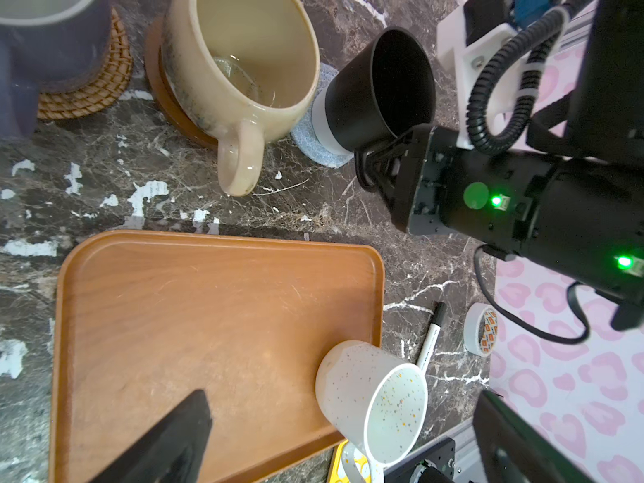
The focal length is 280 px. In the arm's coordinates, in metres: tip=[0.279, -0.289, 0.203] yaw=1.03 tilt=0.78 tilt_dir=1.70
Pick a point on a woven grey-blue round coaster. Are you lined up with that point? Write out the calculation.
Woven grey-blue round coaster: at (315, 142)
Going straight down, the gripper lands at: (200, 307)
Gap right in the picture ≈ 0.116 m
Gap up in the picture ≈ 0.157 m
Picture right, in the arm's axes = (cos(yaw), sin(yaw)) = (cos(1.03), sin(1.03)) = (0.515, 0.857)
Picture up, in the arm's axes = (-sin(yaw), cos(yaw)) = (-0.857, 0.515)
Move = gap right × picture right + gap up × picture up = 0.116 × (0.515, 0.857) + 0.157 × (-0.857, 0.515) = (-0.075, 0.180) m
Target = tip + move = (0.279, -0.289) + (-0.075, 0.180) = (0.204, -0.109) m
Distance to move = √((-0.075)² + 0.180²) = 0.195 m
Lined up (within 0.02 m)? 0.195 ≥ 0.02, so no
